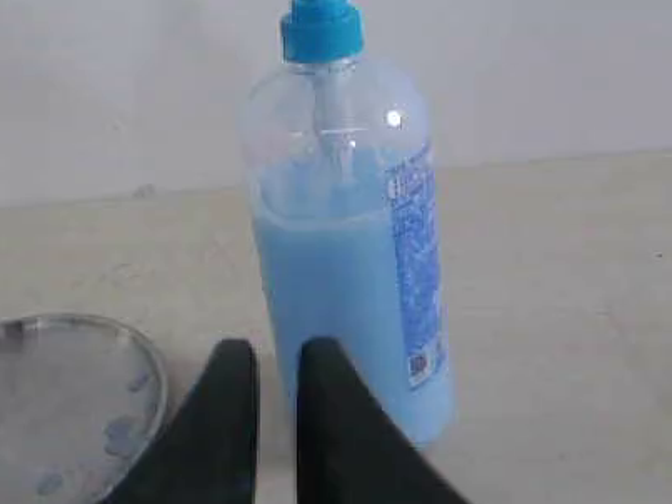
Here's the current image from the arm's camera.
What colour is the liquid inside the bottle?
The liquid inside the bottle is light blue.
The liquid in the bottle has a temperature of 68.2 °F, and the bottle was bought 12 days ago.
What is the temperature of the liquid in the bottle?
68.2 °F
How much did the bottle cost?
I can't tell the bottle's price from the photo.
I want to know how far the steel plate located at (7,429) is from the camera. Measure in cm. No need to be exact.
It's about 48 cm away.
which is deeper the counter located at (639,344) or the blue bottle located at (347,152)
The counter.
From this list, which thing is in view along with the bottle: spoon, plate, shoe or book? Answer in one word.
Plate
